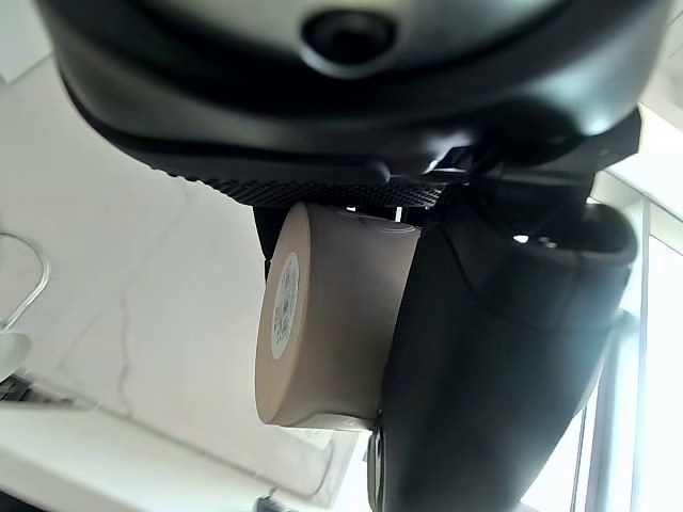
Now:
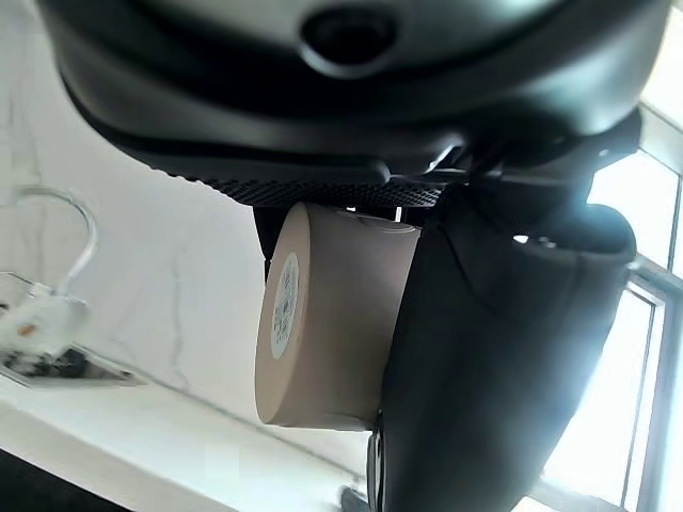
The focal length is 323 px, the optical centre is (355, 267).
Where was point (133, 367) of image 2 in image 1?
[78, 394]
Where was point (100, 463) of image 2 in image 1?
[25, 468]
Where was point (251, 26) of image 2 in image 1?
on the gripper
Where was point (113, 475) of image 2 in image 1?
[35, 478]
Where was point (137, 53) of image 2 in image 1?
on the gripper
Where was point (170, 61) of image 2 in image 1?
on the gripper
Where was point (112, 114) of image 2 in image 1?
on the gripper
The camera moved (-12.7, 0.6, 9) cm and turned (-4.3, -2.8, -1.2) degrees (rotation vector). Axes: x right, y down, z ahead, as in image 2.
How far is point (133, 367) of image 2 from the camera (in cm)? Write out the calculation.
Match in image 1: (78, 394)
Lens distortion: small
Without the rotation = (78, 394) rotated by (4.3, 2.8, 1.2) degrees = (108, 357)
Shift in x = 108 - 133 = -25 px
Pixels from centre = 108 - 355 = -247 px
Depth = (focal length × move right - pixels from centre × move ahead) / shift = (323 × (-12.7) - (-247) × 9) / (-25) = (-4102.1 - (-2223)) / (-25) = -1879.1 / (-25) = 75.2 cm
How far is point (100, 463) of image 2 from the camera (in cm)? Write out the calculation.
Match in image 1: (25, 468)
Lens distortion: too large to triangulate
Depth by eye ≈ 33.1 cm
